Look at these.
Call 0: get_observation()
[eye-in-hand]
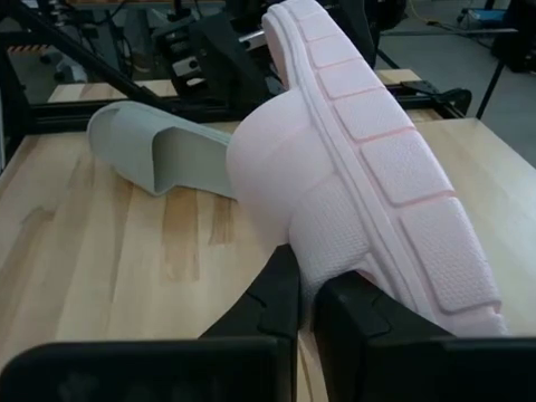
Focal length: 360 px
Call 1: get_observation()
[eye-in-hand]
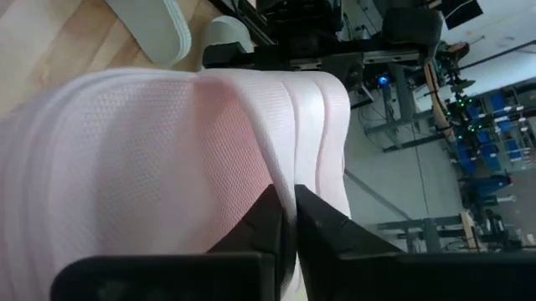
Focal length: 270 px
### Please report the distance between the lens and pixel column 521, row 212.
About 3.880 m from the camera.

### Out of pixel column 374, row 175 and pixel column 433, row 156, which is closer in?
That's pixel column 374, row 175.

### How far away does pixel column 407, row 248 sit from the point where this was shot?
Pixel column 407, row 248 sits about 2.793 m away.

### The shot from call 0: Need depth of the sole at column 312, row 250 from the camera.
It's 0.092 m away.

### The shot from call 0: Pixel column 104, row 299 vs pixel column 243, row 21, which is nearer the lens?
That's pixel column 243, row 21.

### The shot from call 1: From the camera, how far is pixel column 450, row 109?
It's 3.138 m away.

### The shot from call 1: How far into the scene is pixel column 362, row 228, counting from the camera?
Close to 0.068 m.

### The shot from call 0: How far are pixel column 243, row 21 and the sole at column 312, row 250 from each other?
Just about 0.207 m.

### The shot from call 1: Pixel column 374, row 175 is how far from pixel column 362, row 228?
Best guess: 3.382 m.

